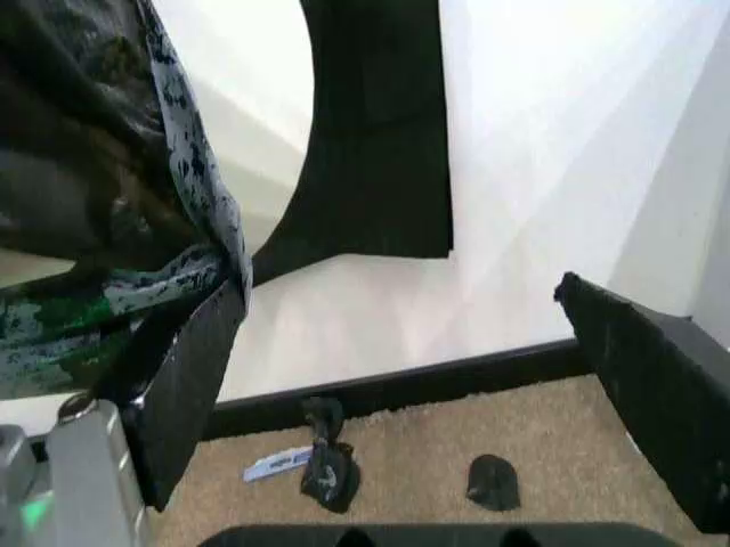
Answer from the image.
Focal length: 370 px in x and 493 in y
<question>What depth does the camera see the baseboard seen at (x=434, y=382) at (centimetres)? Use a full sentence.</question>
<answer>Along the camera's viewing axis, the baseboard seen at (x=434, y=382) is 56.5 centimetres out.</answer>
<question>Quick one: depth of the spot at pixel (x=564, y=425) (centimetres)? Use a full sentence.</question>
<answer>In this image, the depth of the spot at pixel (x=564, y=425) is roughly 51.2 centimetres.</answer>
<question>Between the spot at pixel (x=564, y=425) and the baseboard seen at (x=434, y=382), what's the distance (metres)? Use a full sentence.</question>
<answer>A straight line from the spot at pixel (x=564, y=425) to the baseboard seen at (x=434, y=382) would be 0.183 metres long.</answer>
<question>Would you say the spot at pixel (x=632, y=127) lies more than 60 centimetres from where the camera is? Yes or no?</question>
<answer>No</answer>
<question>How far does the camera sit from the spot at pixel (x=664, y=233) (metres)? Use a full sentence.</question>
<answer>From where the picture was taken, the spot at pixel (x=664, y=233) is about 0.487 metres away.</answer>
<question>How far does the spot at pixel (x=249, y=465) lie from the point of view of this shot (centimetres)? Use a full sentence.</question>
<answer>Along the camera's viewing axis, the spot at pixel (x=249, y=465) is 55.4 centimetres out.</answer>
